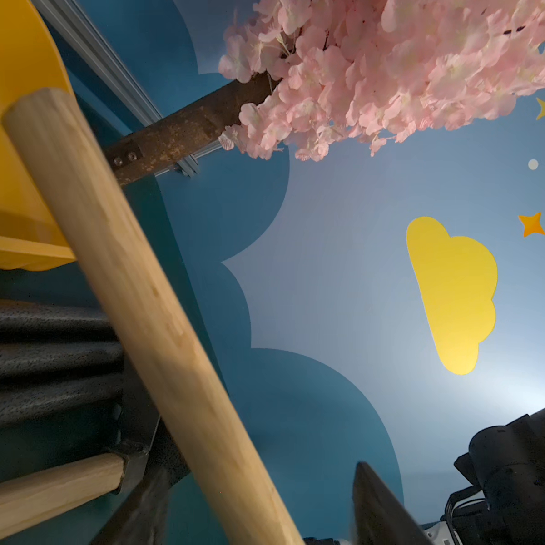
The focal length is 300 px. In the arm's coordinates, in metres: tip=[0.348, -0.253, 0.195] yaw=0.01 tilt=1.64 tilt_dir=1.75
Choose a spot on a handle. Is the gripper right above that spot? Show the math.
Handle: at (46, 126)
Spot straight below the gripper: left of the picture
Gap right in the picture ≈ -0.114 m, ignoring height (the point only appears right of the landing spot because of the viewpoint)
Gap up in the picture ≈ 0.027 m
Picture right, in the arm's axes = (cos(yaw), sin(yaw)) = (cos(0.01), sin(0.01)) = (1.000, 0.010)
Picture up, in the arm's axes = (-sin(yaw), cos(yaw)) = (-0.010, 1.000)
Move = gap right × picture right + gap up × picture up = -0.114 × (1.000, 0.010) + 0.027 × (-0.010, 1.000) = (-0.114, 0.026) m
Goal = tip + move = (0.348, -0.253) + (-0.114, 0.026) = (0.234, -0.227) m
Length of the move = √((-0.114)² + 0.026²) = 0.117 m
Lined up (within 0.02 m)? 0.117 ≥ 0.02, so no
